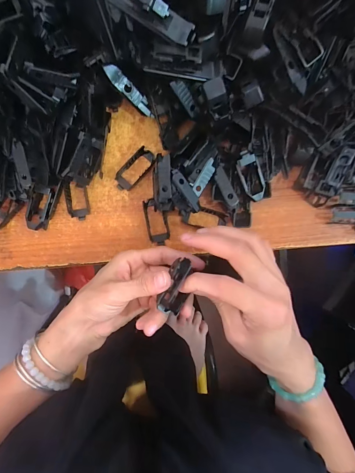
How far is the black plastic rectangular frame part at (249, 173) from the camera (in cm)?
26.5
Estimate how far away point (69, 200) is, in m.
0.283
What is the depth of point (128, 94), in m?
0.252
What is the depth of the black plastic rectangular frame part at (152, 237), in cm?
28.6
